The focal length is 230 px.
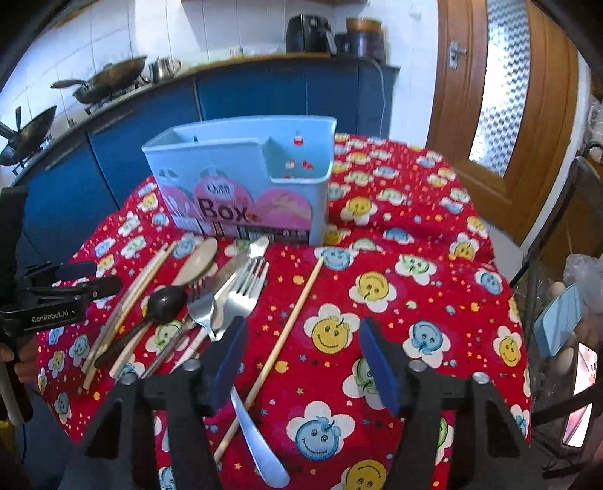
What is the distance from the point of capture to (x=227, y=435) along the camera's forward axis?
0.360 feet

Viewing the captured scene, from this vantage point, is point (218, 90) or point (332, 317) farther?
point (218, 90)

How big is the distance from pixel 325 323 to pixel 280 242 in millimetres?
97

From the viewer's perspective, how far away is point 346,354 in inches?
5.76

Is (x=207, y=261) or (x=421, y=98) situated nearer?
(x=207, y=261)

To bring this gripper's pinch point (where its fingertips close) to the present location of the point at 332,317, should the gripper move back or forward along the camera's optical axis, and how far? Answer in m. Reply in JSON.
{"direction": "forward", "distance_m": 0.037}

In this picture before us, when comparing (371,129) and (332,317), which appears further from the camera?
(371,129)

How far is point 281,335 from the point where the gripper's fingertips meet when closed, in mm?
35

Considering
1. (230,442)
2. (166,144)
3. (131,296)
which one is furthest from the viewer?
(166,144)

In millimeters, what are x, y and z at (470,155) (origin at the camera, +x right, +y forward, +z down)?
(1008, 1006, -637)

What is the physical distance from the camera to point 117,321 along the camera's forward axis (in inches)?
6.47

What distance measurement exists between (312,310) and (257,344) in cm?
4.8

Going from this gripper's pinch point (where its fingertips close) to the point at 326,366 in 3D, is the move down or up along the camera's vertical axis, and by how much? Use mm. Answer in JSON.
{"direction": "down", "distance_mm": 32}

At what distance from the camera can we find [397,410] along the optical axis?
6.0 centimetres

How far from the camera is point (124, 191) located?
1.864 ft

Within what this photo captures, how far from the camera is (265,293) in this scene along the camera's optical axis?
0.185 metres

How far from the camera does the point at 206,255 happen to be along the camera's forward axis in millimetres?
206

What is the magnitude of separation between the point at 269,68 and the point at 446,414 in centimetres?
100.0

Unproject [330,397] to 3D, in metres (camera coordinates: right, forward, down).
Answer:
(0.018, 0.127, 0.085)

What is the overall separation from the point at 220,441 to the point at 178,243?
8.05 inches

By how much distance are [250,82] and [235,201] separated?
0.745m

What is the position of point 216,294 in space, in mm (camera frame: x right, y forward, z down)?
(-71, 182, 27)

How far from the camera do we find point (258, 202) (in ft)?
0.635

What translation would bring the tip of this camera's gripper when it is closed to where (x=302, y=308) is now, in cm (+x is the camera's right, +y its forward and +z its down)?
(-0.1, 4.4, -0.1)

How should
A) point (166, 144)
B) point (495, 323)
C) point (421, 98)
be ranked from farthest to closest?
point (421, 98) → point (166, 144) → point (495, 323)

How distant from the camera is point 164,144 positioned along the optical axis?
0.203 m

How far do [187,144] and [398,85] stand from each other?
1553 millimetres
